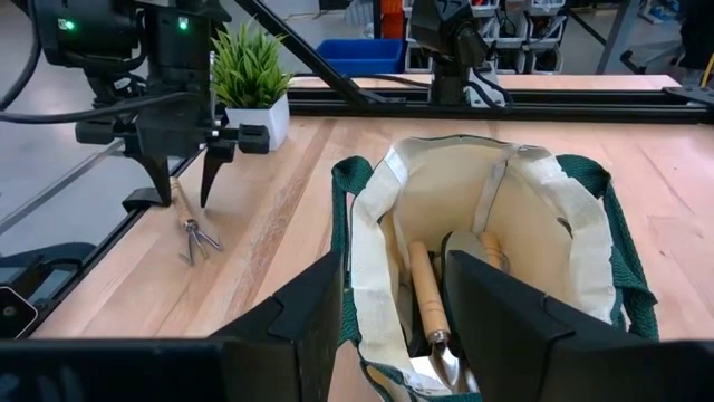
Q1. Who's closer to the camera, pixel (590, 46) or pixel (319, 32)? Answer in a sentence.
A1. Pixel (590, 46) is the nearer one.

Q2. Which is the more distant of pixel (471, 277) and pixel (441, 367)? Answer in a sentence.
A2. Pixel (441, 367) is more distant.

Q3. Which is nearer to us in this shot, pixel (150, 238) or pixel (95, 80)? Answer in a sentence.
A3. It's pixel (150, 238).

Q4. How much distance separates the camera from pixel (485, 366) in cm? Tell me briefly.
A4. 8.1 centimetres or so.

